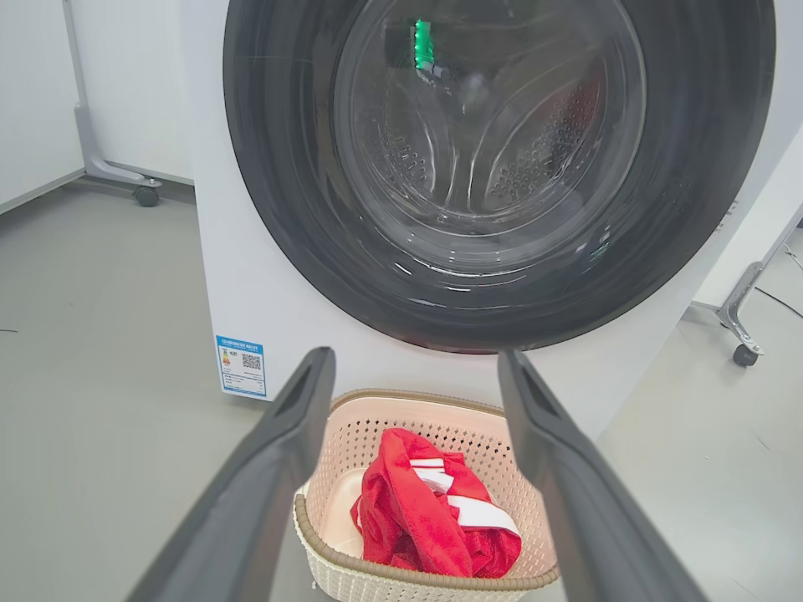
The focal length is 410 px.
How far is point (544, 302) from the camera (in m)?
0.453
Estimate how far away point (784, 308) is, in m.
1.502
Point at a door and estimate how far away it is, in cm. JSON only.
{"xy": [281, 167], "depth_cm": 41.0}
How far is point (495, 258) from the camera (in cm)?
48.5
